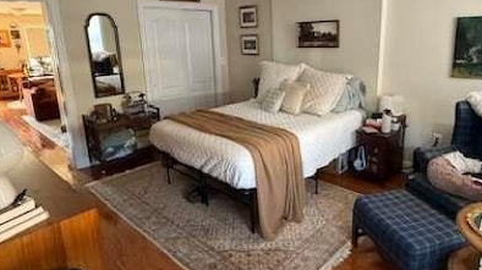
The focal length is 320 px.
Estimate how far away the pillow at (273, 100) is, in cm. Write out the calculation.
Edge pixels: (259, 100), (283, 100)
Actual span: about 25.6 cm
Apparent span = 283 - 259 = 24 px
Distance = focal length * actual span / apparent span = 320 * 25.6 / 24 = 341.3 cm
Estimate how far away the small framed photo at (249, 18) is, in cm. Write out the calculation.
Edge pixels: (248, 4), (248, 28)
Actual span: about 35.6 cm
Apparent span = 28 - 4 = 24 px
Distance = focal length * actual span / apparent span = 320 * 35.6 / 24 = 474.7 cm
